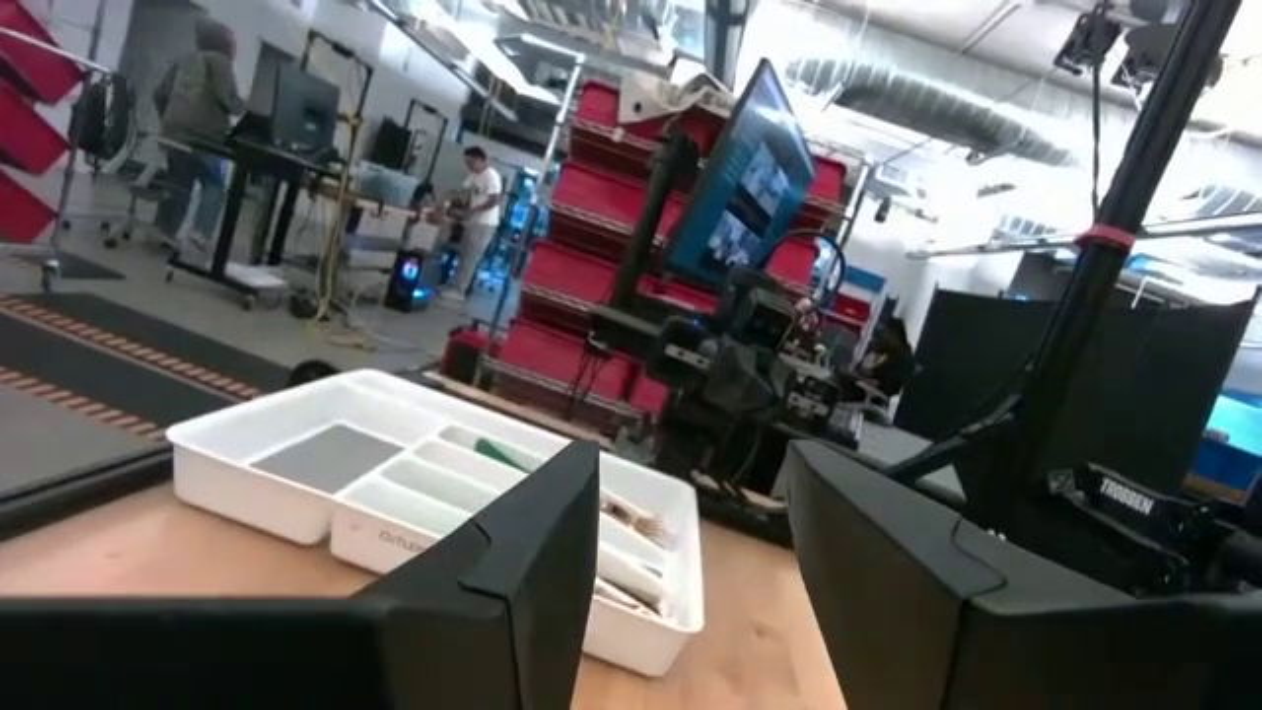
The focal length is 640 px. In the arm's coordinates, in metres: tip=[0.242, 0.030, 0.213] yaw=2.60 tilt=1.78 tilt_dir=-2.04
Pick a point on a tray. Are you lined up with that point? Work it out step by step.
Tray: at (259, 484)
Where the gripper would land, going straight down: below the image
Gap right in the image ≈ -0.215 m
Gap up in the image ≈ 0.297 m
Image right, in the arm's axes = (cos(yaw), sin(yaw)) = (cos(2.60), sin(2.60)) = (-0.857, 0.516)
Image up, in the arm's axes = (-sin(yaw), cos(yaw)) = (-0.516, -0.857)
Move = gap right · image right + gap up · image up = -0.215 · (-0.857, 0.516) + 0.297 · (-0.516, -0.857) = (0.031, -0.365) m
New position = tip + move = (0.242, 0.030) + (0.031, -0.365) = (0.273, -0.335) m
Length of the move = √(0.031² + (-0.365)²) = 0.366 m
Lined up (within 0.02 m)? 0.366 ≥ 0.02, so no
